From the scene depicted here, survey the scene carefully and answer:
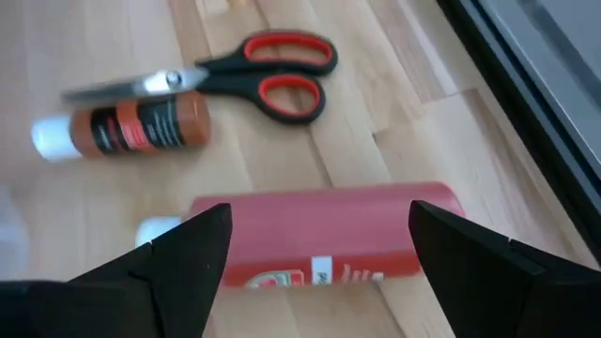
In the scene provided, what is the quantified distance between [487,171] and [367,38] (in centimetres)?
13.2

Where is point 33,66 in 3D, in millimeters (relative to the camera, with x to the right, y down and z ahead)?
(-200, -77, 225)

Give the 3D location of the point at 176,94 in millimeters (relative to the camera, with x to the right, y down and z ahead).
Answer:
(-76, -46, 186)

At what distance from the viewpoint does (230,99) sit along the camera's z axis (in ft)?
0.721

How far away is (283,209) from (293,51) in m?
0.137

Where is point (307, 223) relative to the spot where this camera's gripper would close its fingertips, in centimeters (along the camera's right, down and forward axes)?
(-0.7, 0.8, 3.7)

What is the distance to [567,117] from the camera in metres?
0.203

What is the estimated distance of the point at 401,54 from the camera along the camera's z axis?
23.3 centimetres

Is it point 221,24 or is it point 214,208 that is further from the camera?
point 221,24

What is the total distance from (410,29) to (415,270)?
18.6 centimetres

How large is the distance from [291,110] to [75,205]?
155 millimetres

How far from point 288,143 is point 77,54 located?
17.6 cm

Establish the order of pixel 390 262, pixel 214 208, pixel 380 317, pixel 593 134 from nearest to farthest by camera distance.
pixel 214 208, pixel 390 262, pixel 380 317, pixel 593 134

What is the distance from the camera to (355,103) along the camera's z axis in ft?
0.722

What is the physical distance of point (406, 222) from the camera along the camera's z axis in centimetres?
14.9

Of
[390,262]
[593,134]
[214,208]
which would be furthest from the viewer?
[593,134]

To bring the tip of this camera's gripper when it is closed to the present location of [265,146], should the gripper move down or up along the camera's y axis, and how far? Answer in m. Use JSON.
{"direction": "up", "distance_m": 0.034}

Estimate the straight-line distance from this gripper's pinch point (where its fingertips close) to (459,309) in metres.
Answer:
0.047

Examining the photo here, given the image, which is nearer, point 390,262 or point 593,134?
point 390,262

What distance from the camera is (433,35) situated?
0.239m

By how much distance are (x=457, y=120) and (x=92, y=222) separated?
257 millimetres

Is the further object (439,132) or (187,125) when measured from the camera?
(439,132)

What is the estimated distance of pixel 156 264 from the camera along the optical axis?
6.3cm

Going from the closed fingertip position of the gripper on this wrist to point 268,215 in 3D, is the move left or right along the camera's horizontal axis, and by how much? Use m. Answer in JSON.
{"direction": "left", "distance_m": 0.026}

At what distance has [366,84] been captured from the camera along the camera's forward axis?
22.5 centimetres

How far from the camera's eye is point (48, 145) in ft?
0.588

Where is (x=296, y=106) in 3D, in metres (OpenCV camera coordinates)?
(-0.003, -0.044, 0.217)
